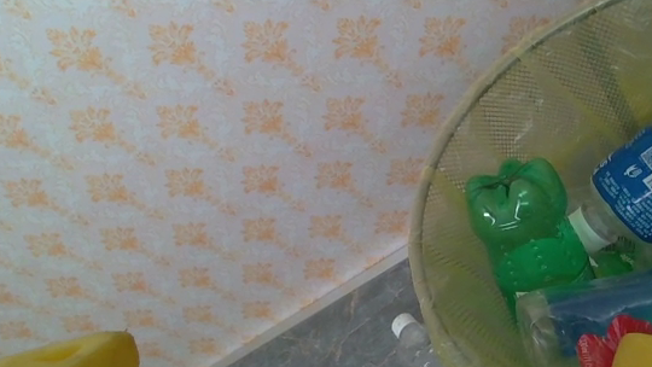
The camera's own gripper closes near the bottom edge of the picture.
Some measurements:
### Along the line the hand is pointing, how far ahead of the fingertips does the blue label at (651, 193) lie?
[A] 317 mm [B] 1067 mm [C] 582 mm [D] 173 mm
D

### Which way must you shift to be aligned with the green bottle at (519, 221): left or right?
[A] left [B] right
B

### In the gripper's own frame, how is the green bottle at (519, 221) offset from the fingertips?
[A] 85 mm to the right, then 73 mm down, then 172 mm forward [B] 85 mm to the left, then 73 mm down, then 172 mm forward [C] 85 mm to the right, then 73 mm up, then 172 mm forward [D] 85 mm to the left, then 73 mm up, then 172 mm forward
A

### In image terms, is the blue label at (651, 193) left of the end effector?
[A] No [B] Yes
A

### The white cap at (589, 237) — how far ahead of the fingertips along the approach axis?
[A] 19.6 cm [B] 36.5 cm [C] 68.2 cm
A

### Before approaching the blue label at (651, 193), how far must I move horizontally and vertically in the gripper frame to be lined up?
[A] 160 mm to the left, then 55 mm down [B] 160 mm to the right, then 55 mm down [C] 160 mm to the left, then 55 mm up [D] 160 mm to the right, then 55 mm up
B

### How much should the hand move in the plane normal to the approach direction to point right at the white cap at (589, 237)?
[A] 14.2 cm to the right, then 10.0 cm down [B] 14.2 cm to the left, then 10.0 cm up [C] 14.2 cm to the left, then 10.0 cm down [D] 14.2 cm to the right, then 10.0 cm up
A

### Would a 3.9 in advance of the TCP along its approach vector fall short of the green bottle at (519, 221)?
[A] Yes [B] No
A

